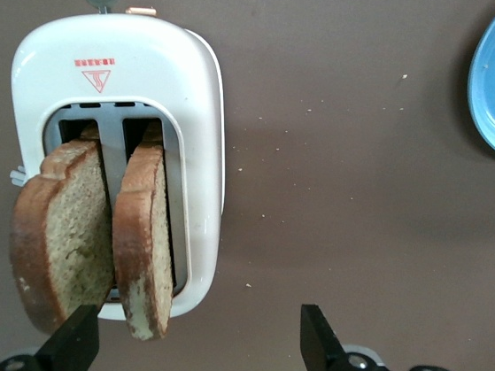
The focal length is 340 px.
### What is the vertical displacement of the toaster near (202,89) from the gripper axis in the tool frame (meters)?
Up 0.114m.

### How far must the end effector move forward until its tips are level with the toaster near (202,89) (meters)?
Roughly 0.054m.

